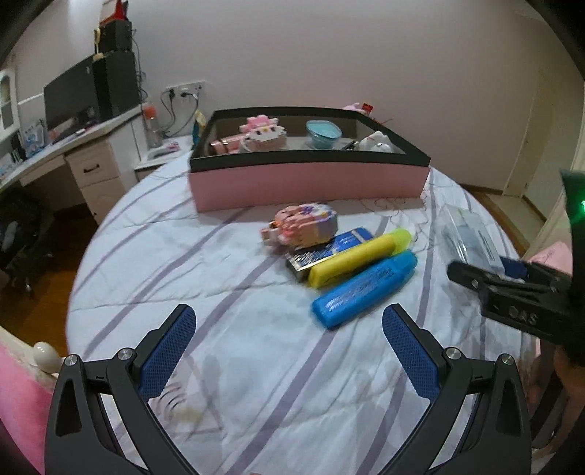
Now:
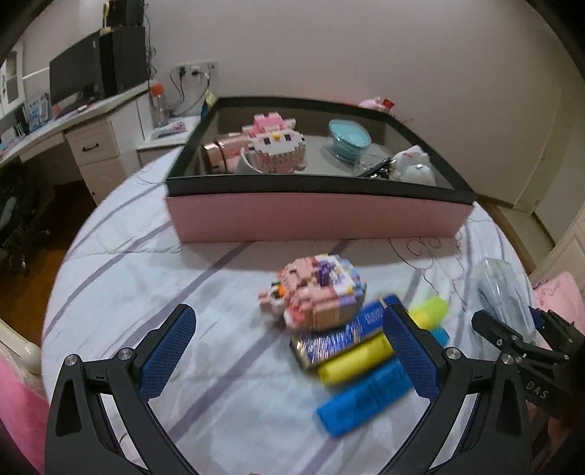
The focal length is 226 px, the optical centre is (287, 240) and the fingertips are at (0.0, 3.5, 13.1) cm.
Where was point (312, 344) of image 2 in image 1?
[302, 256]
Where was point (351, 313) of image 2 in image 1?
[328, 232]
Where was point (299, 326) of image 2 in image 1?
[290, 240]
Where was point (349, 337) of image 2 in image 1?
[329, 252]
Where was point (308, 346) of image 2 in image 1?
[299, 258]
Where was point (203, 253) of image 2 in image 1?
[216, 216]
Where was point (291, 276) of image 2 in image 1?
[283, 214]
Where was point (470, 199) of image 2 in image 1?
[425, 162]
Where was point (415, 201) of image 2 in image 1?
[373, 164]
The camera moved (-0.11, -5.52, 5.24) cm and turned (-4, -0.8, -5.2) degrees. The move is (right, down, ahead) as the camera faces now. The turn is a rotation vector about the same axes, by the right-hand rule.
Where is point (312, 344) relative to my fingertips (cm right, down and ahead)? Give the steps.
Match in image 1: (302, 256)
Lens distortion: too large to triangulate
Estimated depth ≈ 11.4 cm
Right of the camera ≈ 1.4 cm
Down from the camera ≈ 5.7 cm
From the fingertips = (right, down, depth) - fingertips = (1.4, 5.7, 11.4) - (0.0, 3.5, 13.1) = (1.4, 2.2, -1.7) cm
Between the fingers? maybe
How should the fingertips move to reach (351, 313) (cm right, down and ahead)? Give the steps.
Match in image 1: (328, 232)
Lens distortion: small
With the camera's turn undone = (328, 232) rotated by (4, 0.8, 5.2) degrees = (333, 220)
Shift in y = 220 - 313 = -93 px
Pixels from centre = 220 - 240 = -20 px
Depth = (focal length × move down - pixels from centre × move ahead) / shift = (226 × (-5.52) - (-20) × 5.24) / (-93) = (-1247.52 - (-104.8)) / (-93) = -1142.72 / (-93) = 12.3 cm
Right of the camera ≈ 3.7 cm
Down from the camera ≈ 4.2 cm
From the fingertips = (right, down, depth) - fingertips = (3.7, 4.2, 12.3) - (0.0, 3.5, 13.1) = (3.7, 0.7, -0.8) cm
Between the fingers? maybe
